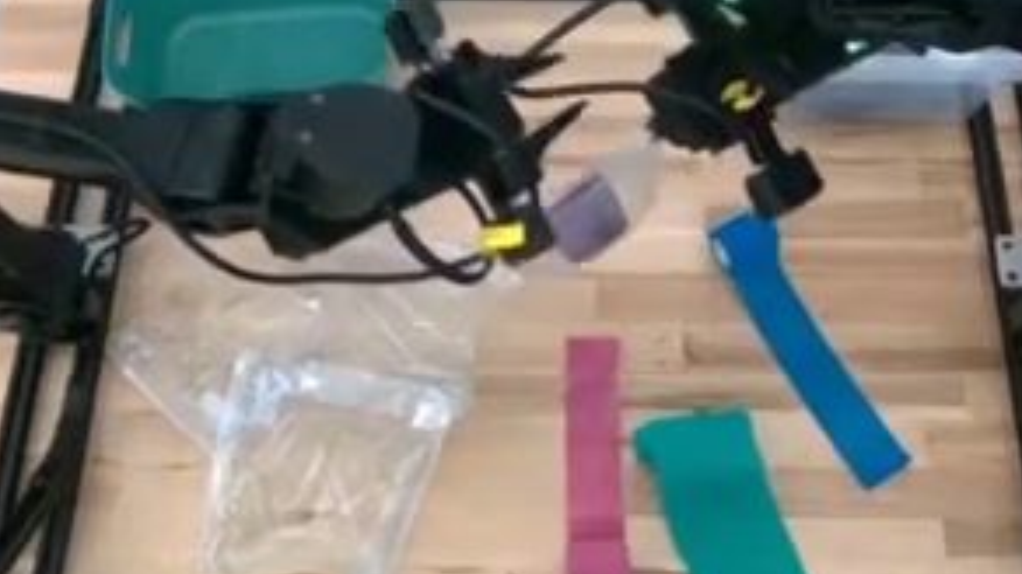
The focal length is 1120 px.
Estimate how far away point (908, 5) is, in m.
0.578
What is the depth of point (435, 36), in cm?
68.5
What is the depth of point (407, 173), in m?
0.662
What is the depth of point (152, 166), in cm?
63.1
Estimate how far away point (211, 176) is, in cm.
62.7
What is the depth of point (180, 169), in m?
0.629
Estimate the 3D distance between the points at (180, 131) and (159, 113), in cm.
1.8
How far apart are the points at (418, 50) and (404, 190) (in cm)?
8.9
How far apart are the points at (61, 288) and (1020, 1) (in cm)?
75.5
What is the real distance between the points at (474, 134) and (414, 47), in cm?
9.0
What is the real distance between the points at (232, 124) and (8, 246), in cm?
33.5
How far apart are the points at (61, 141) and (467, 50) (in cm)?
24.4
